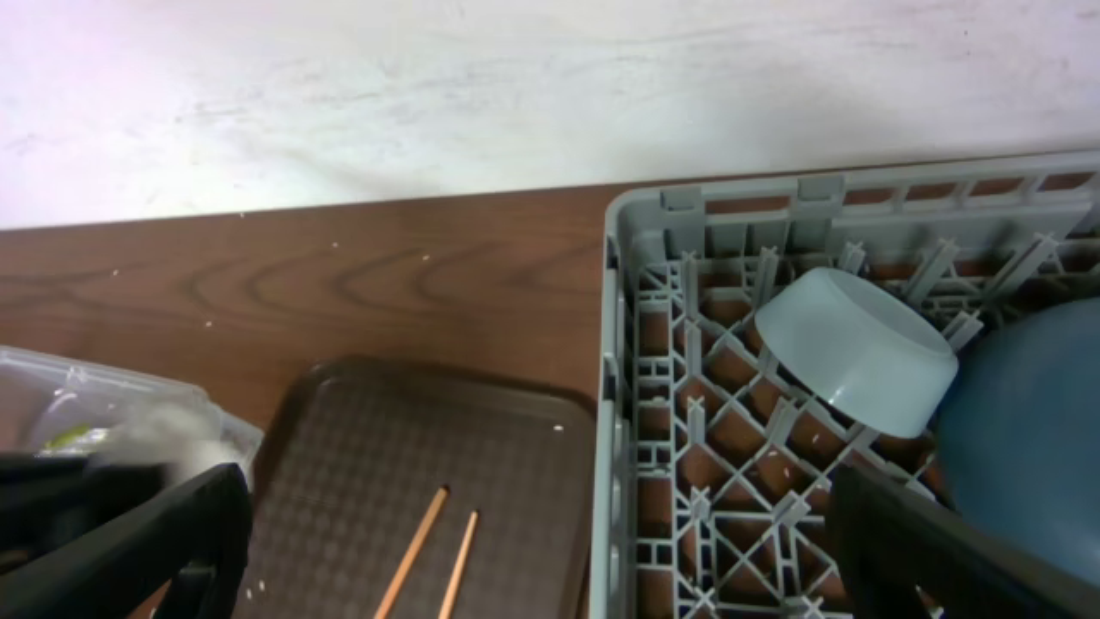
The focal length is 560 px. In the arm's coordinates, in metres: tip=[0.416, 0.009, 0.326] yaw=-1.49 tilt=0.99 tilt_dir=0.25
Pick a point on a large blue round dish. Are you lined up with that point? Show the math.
Large blue round dish: at (1018, 430)
Where the gripper would land, going straight down: (669, 605)
Error right in the image ≈ 0.195 m
Error up in the image ≈ 0.076 m
Image right, in the arm's axes = (cos(yaw), sin(yaw)) = (cos(-1.49), sin(-1.49)) = (0.081, -0.997)
Image up, in the arm's axes = (-sin(yaw), cos(yaw)) = (0.997, 0.081)
Move = error right × image right + error up × image up = 0.195 × (0.081, -0.997) + 0.076 × (0.997, 0.081) = (0.092, -0.188) m
Goal = tip + move = (0.416, 0.009) + (0.092, -0.188) = (0.508, -0.179) m
Length of the move = √(0.092² + (-0.188)²) = 0.209 m
Lined up (within 0.02 m)? 0.209 ≥ 0.02, so no
